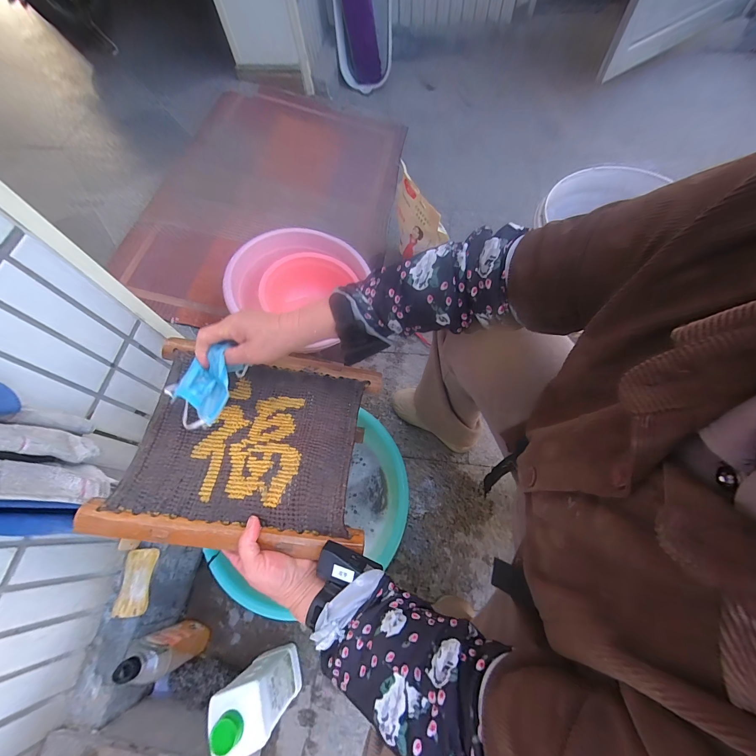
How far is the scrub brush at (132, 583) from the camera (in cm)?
61.2
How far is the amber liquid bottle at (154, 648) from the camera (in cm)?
59.2
